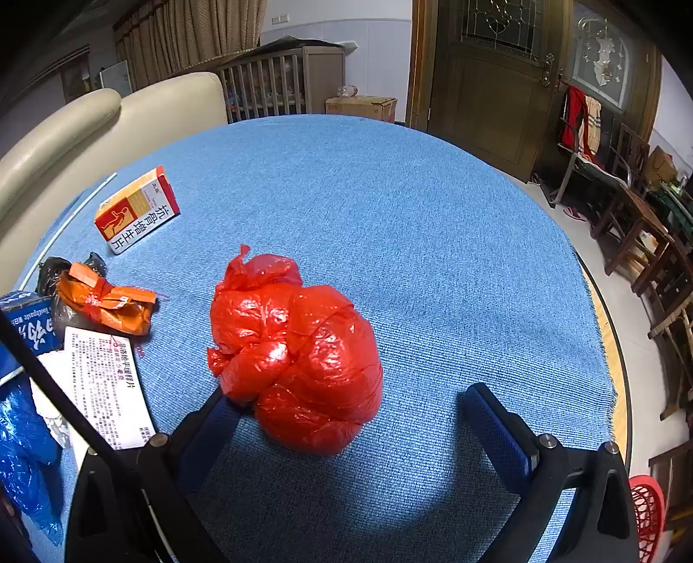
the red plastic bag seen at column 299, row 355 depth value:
8 centimeters.
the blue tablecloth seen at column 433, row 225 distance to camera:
18 centimeters.
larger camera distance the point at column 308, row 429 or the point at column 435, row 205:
The point at column 435, row 205.
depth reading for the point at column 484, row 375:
12 centimeters.
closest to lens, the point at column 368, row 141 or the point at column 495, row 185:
The point at column 495, row 185.
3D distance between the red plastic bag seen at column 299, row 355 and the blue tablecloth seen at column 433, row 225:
15 centimeters.
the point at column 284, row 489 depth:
9 centimeters.
